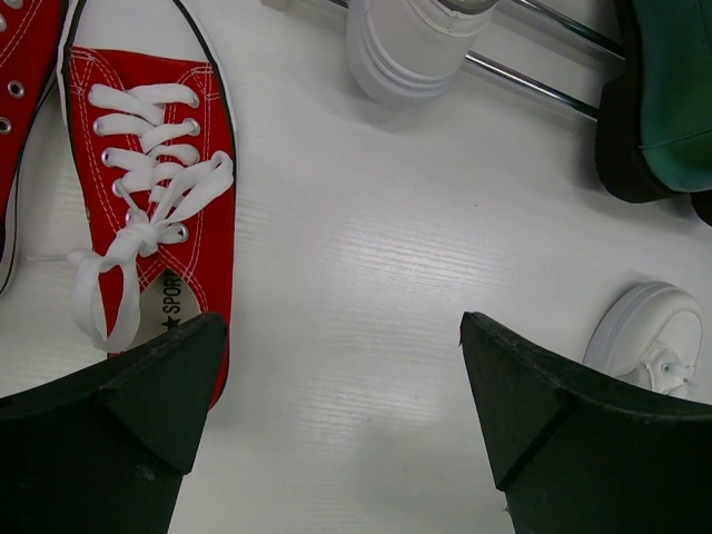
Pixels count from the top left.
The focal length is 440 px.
What about the white sneaker at (646, 342), within 20 centimeters of the jaw tips? Write 1 for yes and 0 for no.
0

Say whether the silver rod at (599, 41) is left of the gripper. Write 1 for yes and 0 for no.
0

The red sneaker at (141, 86), left of the hand or right of it?
left

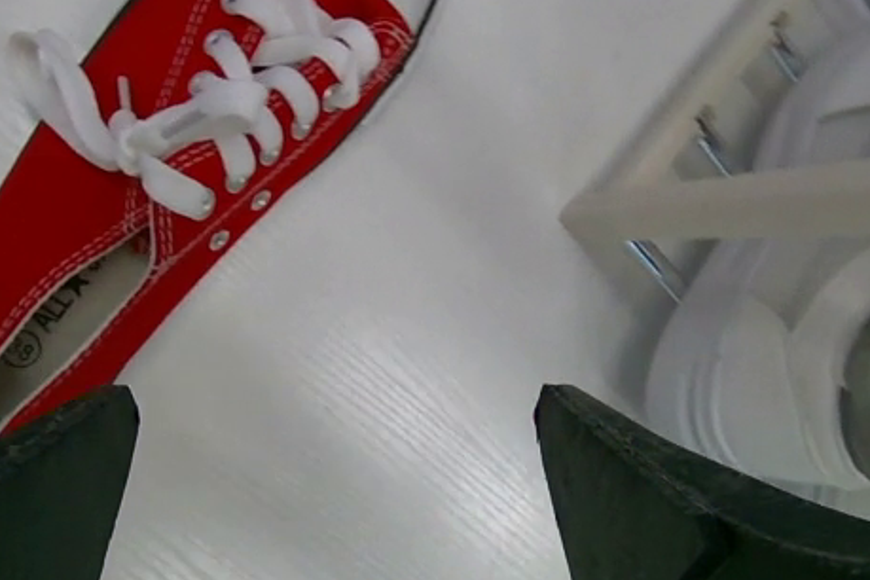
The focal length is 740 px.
What about the red shoe at (234, 63), within 25 centimeters of the jaw tips? Write 1 for yes and 0 for no.
1

Say whether the sneaker at (764, 383) is left of the gripper. Write 1 for yes and 0 for no.
0

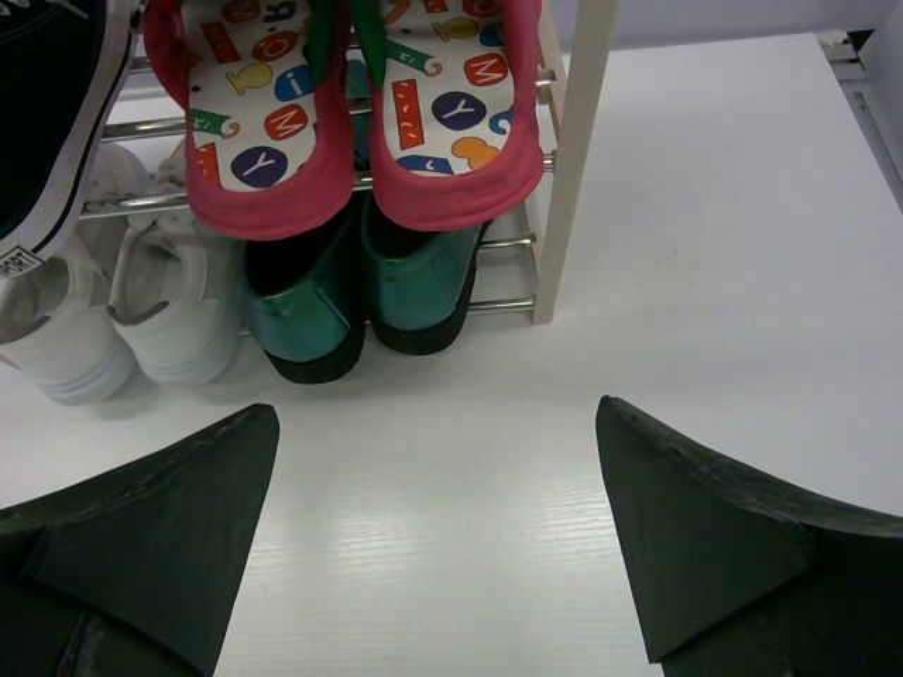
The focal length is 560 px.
What about the black sneaker at (64, 48), within 20 centimeters of the jaw tips? Write 1 for yes and 0 for no.
0

